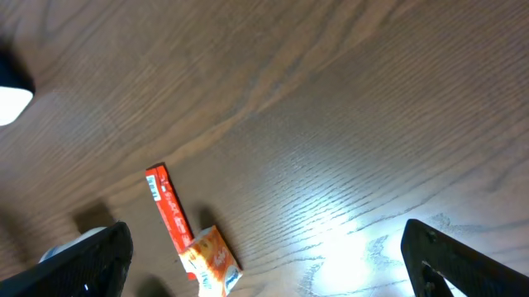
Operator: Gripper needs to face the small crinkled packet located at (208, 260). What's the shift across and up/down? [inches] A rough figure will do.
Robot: Left by 2 inches and down by 7 inches.
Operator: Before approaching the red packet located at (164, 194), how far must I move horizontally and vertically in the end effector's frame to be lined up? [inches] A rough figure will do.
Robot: Left by 5 inches and down by 5 inches.
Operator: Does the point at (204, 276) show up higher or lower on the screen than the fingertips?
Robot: Lower.
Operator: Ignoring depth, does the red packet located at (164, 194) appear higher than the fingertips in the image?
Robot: Yes.
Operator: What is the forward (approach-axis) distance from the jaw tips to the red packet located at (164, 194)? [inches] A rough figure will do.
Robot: Approximately 8 inches.
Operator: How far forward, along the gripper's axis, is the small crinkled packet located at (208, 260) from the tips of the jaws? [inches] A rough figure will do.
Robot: Approximately 6 inches.
